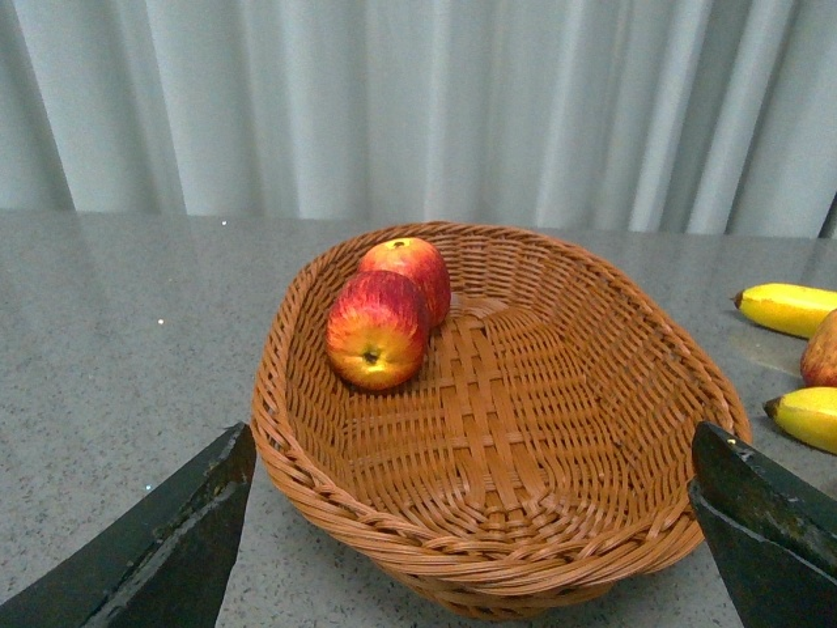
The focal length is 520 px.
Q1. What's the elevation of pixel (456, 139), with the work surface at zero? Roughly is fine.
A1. 108 millimetres

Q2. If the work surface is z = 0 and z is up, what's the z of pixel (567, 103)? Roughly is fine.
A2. 152 millimetres

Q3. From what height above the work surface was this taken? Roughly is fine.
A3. 214 millimetres

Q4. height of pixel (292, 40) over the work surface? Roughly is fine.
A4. 210 millimetres

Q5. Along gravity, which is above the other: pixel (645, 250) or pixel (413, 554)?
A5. pixel (413, 554)

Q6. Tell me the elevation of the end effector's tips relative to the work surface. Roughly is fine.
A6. 147 millimetres

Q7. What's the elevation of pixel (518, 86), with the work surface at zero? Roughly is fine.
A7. 166 millimetres

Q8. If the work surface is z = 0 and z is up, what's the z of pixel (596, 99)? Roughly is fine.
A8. 155 millimetres

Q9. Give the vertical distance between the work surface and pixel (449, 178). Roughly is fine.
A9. 61 millimetres

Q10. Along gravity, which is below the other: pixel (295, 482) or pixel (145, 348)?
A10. pixel (145, 348)

